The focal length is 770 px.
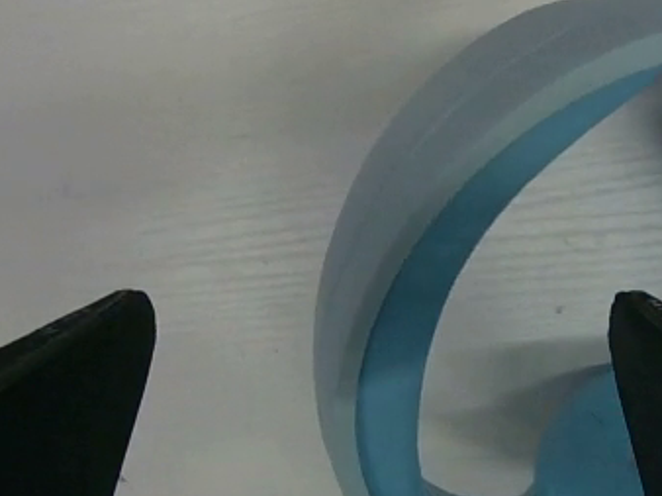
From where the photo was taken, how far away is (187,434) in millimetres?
306

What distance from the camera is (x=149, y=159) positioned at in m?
0.28

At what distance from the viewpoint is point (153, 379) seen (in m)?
0.30

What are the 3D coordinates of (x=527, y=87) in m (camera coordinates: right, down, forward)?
(0.042, -0.034, 0.160)

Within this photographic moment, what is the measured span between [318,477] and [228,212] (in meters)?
0.11

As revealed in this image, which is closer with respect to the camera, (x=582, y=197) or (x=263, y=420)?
(x=582, y=197)

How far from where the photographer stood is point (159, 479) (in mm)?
314

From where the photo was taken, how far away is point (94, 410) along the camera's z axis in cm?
12.8

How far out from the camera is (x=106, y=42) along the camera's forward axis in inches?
10.42

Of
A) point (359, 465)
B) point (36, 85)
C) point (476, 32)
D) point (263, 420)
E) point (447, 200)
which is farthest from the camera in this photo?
point (263, 420)

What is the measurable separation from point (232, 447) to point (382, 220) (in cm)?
16.6

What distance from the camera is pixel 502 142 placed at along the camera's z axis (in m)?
0.16

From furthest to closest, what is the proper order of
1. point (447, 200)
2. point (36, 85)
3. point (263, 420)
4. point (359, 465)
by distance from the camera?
point (263, 420)
point (36, 85)
point (359, 465)
point (447, 200)

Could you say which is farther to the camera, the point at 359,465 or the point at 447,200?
the point at 359,465

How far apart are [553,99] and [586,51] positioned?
13 millimetres

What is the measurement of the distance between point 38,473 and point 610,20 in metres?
0.14

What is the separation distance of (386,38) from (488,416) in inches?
5.75

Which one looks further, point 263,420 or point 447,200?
point 263,420

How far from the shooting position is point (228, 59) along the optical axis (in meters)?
0.26

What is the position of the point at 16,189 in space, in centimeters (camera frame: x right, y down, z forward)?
(-11.1, -2.1, 28.3)

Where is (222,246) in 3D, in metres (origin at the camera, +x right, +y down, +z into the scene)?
(-0.039, -0.001, 0.282)

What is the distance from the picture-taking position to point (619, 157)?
10.12 inches

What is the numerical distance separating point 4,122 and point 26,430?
0.645ft
